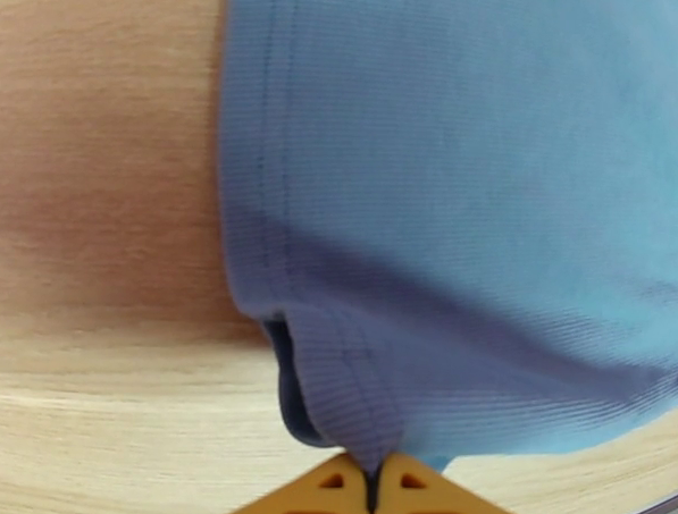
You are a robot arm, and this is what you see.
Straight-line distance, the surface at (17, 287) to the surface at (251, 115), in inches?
~3.4 inches
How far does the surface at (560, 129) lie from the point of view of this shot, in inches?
The depth is 5.2 inches.
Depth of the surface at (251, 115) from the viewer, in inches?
It's roughly 4.6 inches from the lens.
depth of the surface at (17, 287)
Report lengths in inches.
The camera is 4.6 inches from the surface at (17, 287).
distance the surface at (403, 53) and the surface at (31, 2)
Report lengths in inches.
The distance is about 4.3 inches.
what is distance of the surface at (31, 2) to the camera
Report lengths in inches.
Roughly 3.8 inches from the viewpoint.
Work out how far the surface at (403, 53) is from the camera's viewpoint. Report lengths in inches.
Roughly 4.7 inches from the viewpoint.
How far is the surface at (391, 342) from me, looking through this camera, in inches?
Depth: 5.1 inches.
